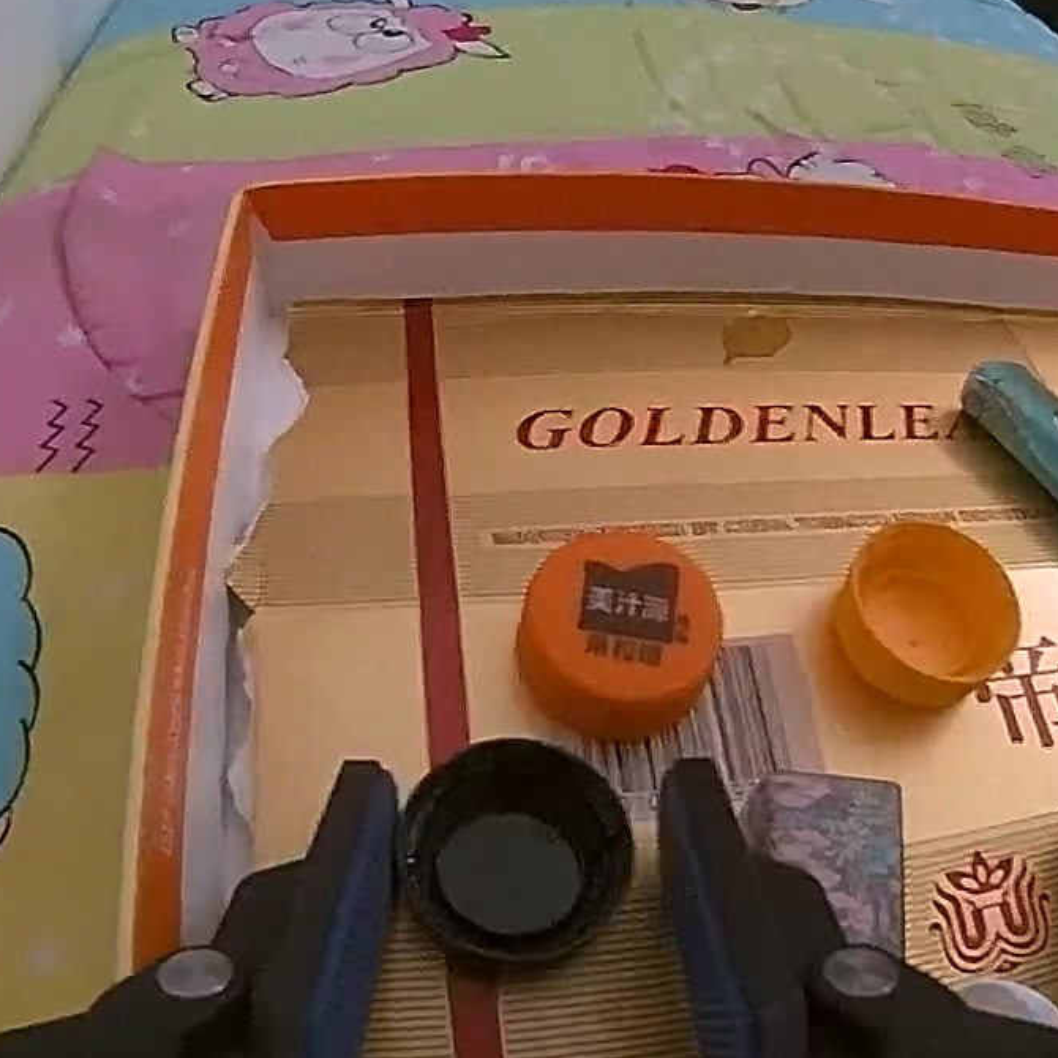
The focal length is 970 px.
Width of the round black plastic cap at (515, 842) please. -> 3.0 centimeters
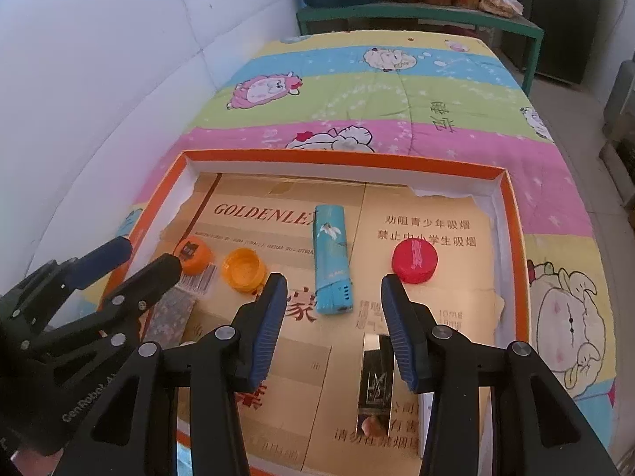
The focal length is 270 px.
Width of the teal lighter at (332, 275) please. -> 2.1 centimeters
